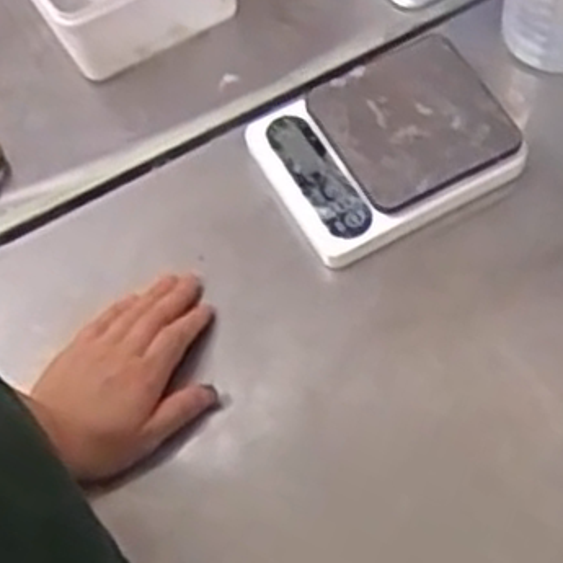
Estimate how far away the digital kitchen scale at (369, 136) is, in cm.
82.0
